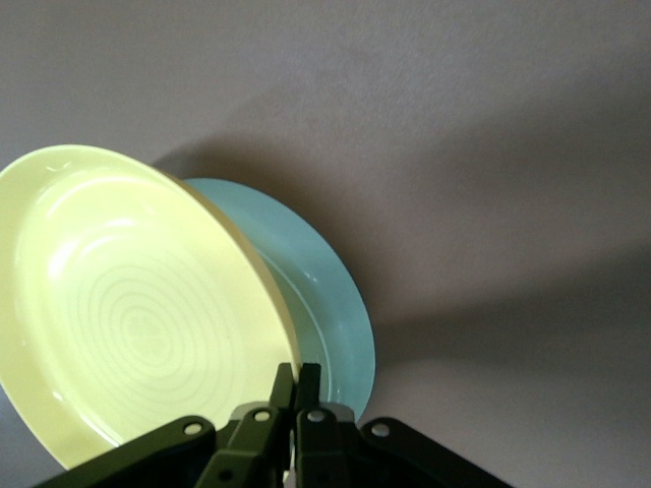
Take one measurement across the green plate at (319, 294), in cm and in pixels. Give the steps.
Physical size ~ 12.6 cm
Opposite edges: (242, 185), (370, 393)
Size in pixels = sqrt((370 - 242)**2 + (393 - 185)**2) = 244 px
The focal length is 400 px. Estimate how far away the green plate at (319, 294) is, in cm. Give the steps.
Distance = focal length * physical size / size in pixels = 400 * 12.6 / 244 = 20.7 cm
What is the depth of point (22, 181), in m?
0.17
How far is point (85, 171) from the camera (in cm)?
16.7
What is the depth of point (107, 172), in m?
0.16
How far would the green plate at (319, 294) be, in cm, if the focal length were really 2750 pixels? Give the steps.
Distance = focal length * physical size / size in pixels = 2750 * 12.6 / 244 = 142.0 cm
